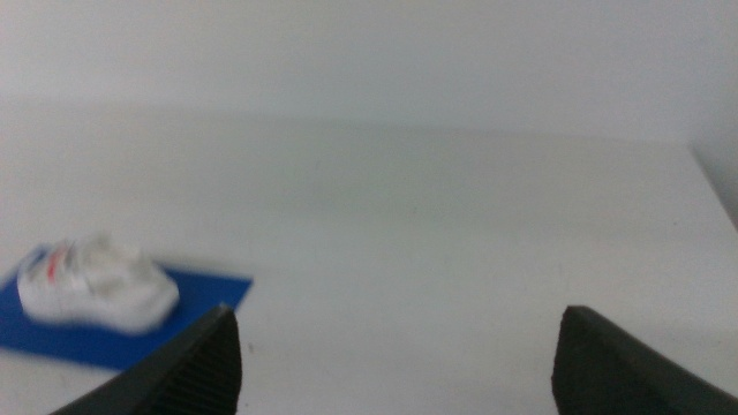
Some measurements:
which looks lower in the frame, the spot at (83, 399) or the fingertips The spot at (83, 399)
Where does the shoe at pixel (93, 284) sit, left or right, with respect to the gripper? Left
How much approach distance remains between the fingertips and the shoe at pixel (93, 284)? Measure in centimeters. 22.0 centimeters
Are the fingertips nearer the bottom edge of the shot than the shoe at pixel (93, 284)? Yes
